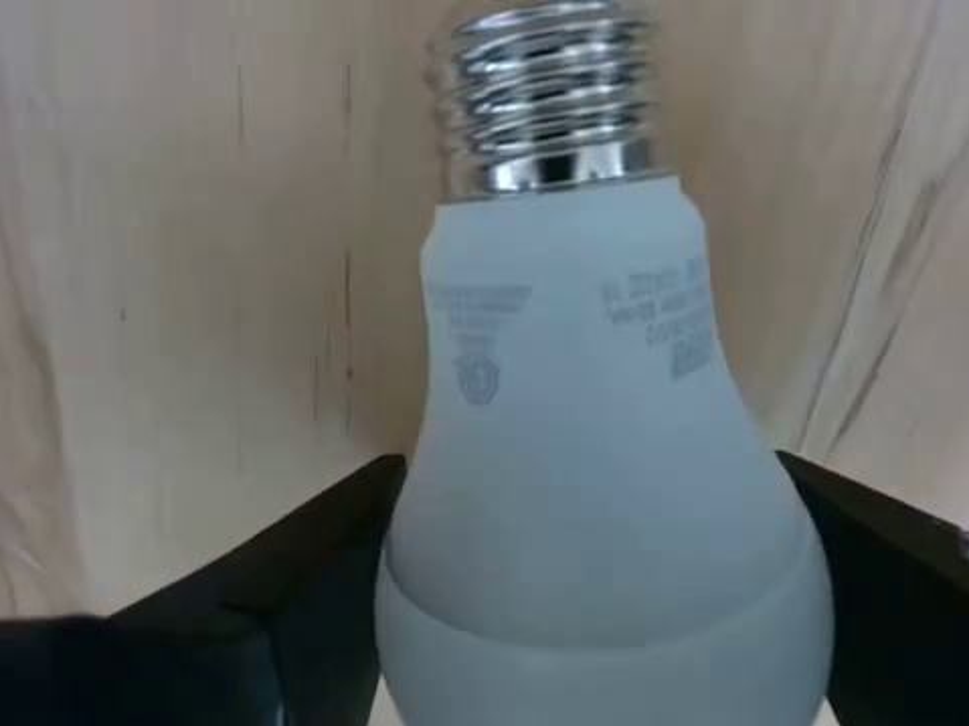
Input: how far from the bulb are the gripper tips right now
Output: 0.043 m
